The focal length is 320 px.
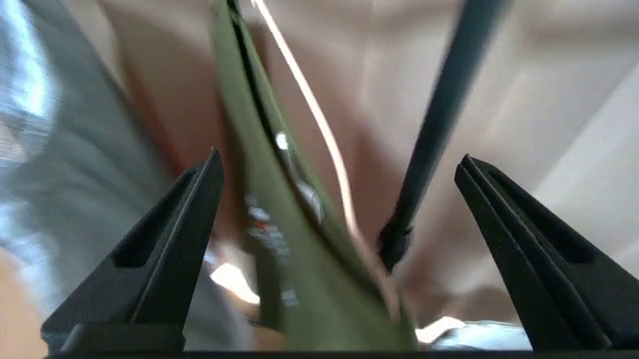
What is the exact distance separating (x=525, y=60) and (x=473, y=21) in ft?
0.83

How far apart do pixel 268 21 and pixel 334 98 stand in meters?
0.14

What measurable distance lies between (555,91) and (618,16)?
0.09m

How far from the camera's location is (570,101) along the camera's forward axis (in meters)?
0.38

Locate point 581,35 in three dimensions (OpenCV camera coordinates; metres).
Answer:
(0.260, -0.147, 0.317)

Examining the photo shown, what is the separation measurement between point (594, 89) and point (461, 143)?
0.490 ft

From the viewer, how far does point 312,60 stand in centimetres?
40.4

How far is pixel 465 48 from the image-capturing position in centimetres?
15.9

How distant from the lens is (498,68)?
0.34m

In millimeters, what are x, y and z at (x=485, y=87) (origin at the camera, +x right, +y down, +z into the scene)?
(188, -108, 364)

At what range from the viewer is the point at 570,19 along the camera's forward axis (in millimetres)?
307

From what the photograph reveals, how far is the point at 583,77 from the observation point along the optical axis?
0.35m

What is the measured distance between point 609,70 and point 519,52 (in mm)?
100

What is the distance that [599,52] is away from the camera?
0.33 m

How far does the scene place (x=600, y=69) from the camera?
33.9 centimetres

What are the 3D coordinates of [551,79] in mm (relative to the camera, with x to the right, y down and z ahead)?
(259, -116, 357)

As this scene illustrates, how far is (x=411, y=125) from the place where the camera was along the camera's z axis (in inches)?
17.41
